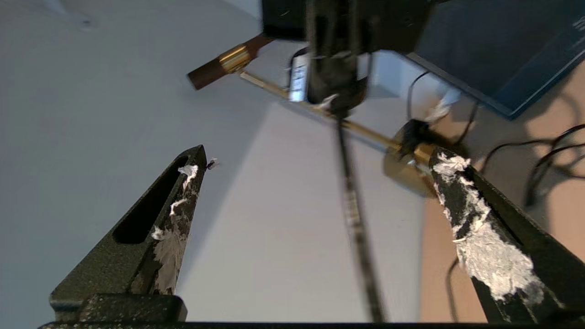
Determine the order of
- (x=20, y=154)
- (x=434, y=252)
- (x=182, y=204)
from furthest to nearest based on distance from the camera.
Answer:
(x=434, y=252), (x=20, y=154), (x=182, y=204)

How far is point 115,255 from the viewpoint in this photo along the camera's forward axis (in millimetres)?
73

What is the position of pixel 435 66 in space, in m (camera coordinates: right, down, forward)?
(0.212, -0.151, 0.438)

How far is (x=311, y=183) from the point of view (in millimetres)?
540

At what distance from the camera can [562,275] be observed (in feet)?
0.22

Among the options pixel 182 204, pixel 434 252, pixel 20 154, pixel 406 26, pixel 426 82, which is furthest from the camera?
pixel 426 82

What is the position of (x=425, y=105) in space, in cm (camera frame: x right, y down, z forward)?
(31.7, -15.0, 70.3)

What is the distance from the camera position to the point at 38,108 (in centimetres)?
44.8

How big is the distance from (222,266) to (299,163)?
22.6 cm

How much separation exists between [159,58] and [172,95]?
3.49 inches

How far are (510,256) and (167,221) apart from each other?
0.309 feet

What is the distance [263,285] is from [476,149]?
42.0cm

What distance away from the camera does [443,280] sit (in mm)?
459

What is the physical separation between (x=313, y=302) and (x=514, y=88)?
433 mm

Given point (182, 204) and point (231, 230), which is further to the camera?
point (231, 230)

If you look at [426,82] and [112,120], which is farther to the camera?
[426,82]

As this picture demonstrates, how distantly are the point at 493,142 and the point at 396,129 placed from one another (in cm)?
22.3

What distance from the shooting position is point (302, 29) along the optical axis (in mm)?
198

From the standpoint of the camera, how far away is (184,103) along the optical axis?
0.53m

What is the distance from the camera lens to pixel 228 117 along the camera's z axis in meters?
0.55

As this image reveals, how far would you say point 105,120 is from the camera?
47.3 centimetres

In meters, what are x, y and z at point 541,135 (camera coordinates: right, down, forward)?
(0.341, -0.045, 0.402)

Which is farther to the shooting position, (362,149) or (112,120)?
(362,149)
